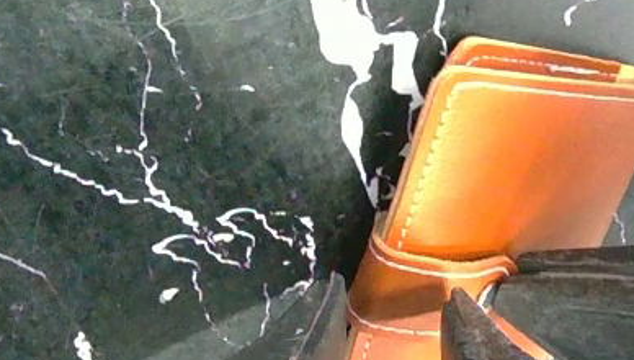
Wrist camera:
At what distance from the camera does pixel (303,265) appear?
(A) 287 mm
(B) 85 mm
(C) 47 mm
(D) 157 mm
D
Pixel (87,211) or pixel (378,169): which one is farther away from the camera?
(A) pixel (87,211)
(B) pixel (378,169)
B
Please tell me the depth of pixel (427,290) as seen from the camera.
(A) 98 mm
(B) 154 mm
B
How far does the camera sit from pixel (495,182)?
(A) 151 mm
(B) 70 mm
A
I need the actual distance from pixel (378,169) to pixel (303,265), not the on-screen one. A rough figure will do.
27 mm.
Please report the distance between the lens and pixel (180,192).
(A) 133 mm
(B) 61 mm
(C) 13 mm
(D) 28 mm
A
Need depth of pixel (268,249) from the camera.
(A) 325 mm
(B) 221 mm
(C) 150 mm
C
